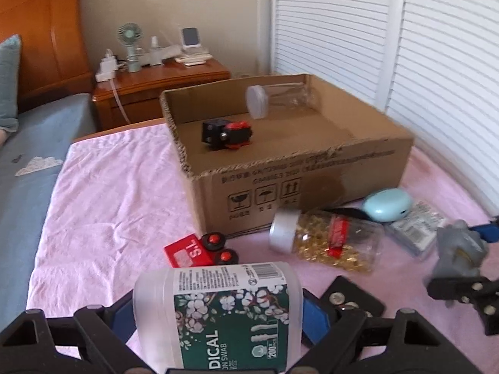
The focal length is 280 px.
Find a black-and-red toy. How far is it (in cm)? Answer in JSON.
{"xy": [189, 251], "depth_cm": 21.8}
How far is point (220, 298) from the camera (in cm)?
11.5
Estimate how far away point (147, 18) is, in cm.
92.4
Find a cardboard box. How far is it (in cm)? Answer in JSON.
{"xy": [334, 152], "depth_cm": 22.4}
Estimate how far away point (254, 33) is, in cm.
110.7
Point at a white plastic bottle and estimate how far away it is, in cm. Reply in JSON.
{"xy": [227, 317], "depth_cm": 11.5}
